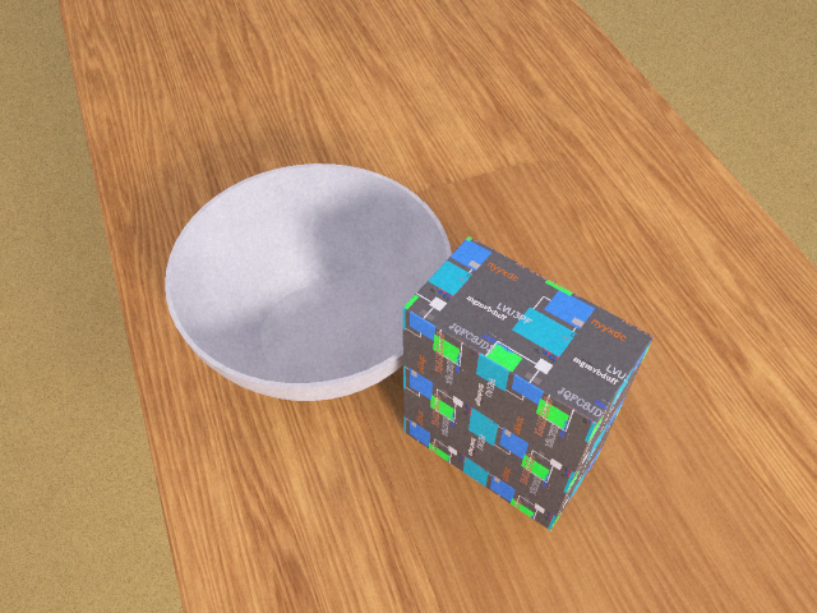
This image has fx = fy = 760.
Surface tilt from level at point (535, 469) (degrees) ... 90
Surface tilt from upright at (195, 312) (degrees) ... 26
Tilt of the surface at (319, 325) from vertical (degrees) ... 90
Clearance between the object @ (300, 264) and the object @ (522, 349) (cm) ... 0.6
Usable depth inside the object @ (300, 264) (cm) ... 10.4
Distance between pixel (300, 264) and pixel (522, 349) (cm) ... 32.3
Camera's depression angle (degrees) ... 54
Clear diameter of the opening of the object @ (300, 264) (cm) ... 23.3
